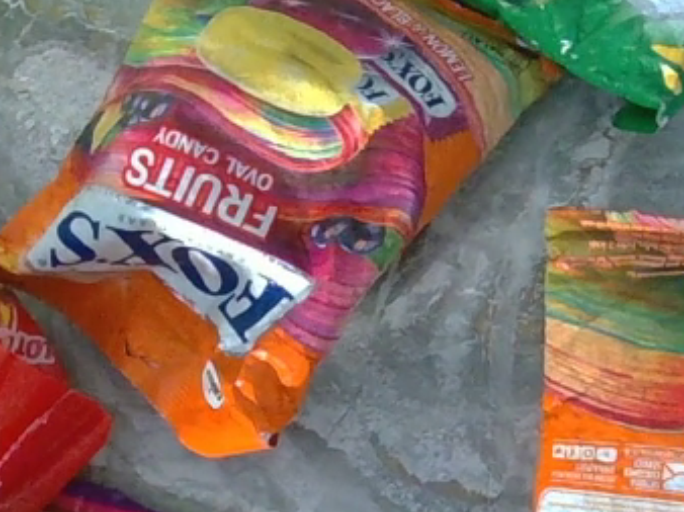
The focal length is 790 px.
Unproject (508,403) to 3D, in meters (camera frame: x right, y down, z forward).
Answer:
(0.048, 0.043, 0.225)

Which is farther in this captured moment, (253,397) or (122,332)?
(122,332)

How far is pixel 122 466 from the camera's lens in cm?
24.0

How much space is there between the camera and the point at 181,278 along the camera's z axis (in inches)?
9.43

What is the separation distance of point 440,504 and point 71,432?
10.5 centimetres

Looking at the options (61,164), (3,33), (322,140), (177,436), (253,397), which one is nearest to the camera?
(253,397)

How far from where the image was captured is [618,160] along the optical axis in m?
0.242

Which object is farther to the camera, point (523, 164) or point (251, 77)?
point (523, 164)

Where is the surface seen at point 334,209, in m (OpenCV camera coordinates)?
(-0.002, -0.012, 0.220)

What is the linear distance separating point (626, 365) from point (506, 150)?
0.080 metres

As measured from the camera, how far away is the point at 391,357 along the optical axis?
23.6 centimetres

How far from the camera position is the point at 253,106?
22.1 centimetres

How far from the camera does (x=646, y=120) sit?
0.698ft

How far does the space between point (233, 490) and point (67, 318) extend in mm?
81

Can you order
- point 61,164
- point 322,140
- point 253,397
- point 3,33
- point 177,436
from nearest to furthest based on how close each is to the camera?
point 253,397 < point 322,140 < point 177,436 < point 61,164 < point 3,33

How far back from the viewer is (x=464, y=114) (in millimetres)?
224

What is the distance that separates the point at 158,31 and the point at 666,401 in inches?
7.05

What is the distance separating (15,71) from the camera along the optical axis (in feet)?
0.972

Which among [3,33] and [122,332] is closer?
[122,332]

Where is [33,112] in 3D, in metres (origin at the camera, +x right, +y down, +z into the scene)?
(-0.112, -0.051, 0.289)

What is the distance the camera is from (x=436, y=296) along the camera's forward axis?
0.785 feet

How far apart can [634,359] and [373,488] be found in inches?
3.18

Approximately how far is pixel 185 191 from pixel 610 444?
13.0cm
